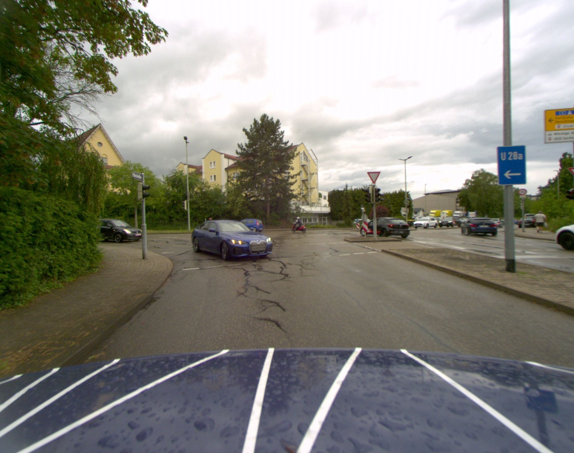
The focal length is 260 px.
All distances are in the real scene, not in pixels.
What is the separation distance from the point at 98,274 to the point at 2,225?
3.58 meters

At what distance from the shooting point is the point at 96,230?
672 centimetres

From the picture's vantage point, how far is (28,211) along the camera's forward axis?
4.49 metres

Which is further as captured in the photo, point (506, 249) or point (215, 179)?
point (215, 179)

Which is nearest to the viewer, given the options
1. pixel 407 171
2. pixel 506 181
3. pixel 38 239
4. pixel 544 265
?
pixel 38 239

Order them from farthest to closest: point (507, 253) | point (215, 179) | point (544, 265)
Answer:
point (215, 179) → point (507, 253) → point (544, 265)

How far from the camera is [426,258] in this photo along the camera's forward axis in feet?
30.3

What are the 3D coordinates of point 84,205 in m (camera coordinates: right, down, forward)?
(-5.57, -0.56, 6.71)

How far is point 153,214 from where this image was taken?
33116 millimetres

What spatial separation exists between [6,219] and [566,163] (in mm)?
65521

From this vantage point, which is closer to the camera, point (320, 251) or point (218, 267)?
point (218, 267)

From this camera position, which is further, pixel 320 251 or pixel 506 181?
pixel 320 251

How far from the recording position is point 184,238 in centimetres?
1864

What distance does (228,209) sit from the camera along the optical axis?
112 ft

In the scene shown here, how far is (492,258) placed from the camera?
9449mm

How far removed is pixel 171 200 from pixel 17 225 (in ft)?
102

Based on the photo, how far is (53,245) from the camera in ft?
17.5

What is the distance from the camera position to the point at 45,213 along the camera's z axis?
4.80m

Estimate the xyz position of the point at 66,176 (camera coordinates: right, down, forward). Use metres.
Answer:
(-5.34, -1.21, 5.88)

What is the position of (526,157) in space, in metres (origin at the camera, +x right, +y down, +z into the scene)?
(5.33, -1.56, 6.08)

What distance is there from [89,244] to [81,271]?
0.76m

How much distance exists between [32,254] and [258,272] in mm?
5188

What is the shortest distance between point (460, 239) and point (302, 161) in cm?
4032
